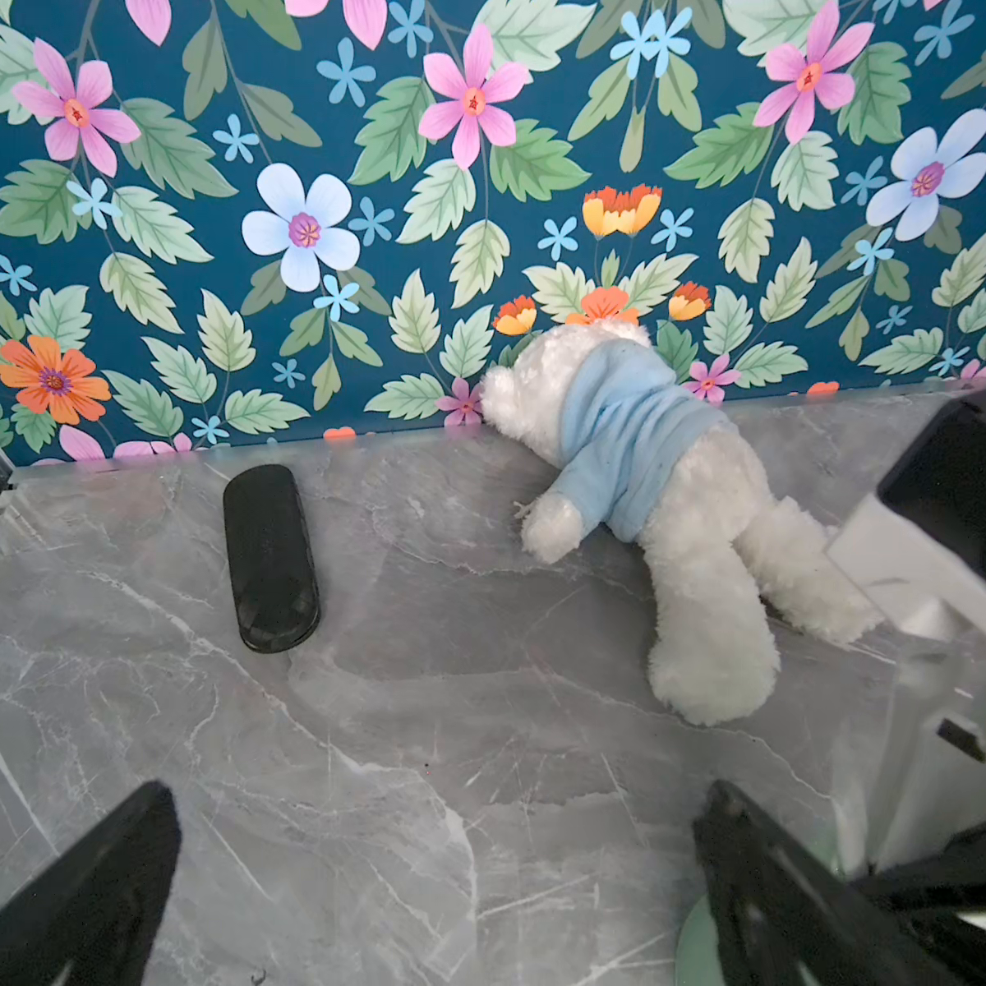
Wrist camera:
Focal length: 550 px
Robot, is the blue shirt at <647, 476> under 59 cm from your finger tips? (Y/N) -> Y.
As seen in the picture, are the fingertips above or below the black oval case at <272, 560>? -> The fingertips appear below the black oval case at <272, 560> in the picture.
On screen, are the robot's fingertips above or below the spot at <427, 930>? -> In the photo, the robot's fingertips are above the spot at <427, 930>.
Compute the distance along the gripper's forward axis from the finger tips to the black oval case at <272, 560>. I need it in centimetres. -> That'd be 28.0 cm.
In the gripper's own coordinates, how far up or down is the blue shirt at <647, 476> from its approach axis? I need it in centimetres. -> The gripper's vertical error to the blue shirt at <647, 476>, expressed in its own frame, is 6.8 cm down.
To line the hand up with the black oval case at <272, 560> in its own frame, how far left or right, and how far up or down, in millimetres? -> It's 127 mm left and 135 mm down in the gripper's frame.
